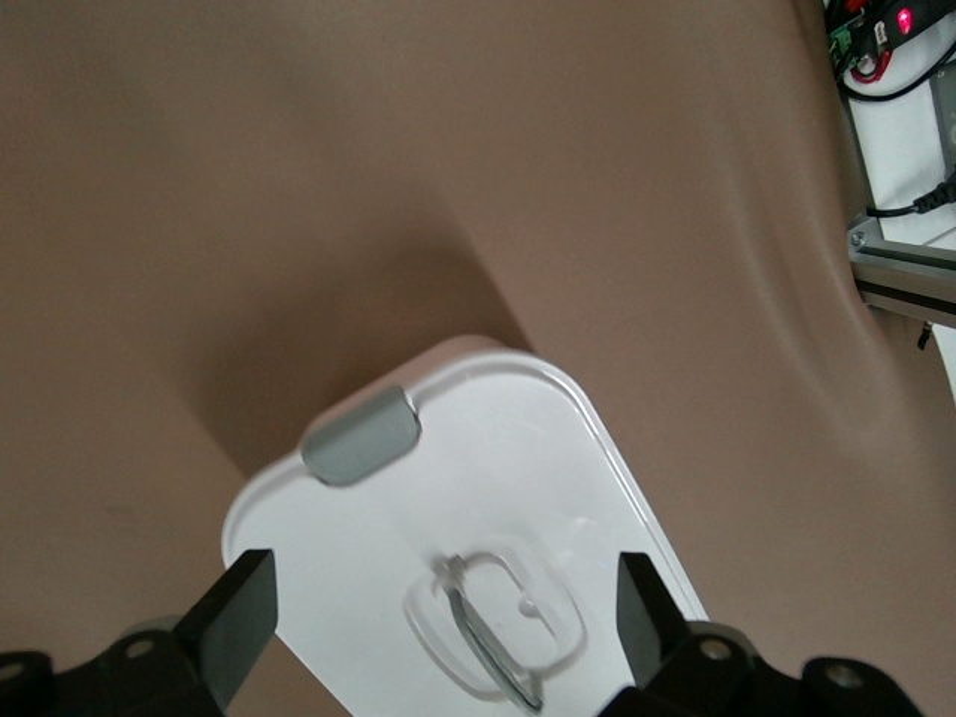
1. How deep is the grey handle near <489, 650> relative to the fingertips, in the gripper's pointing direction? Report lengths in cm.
approx. 17.5 centimeters
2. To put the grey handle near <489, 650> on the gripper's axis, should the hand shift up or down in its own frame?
down
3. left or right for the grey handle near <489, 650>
right
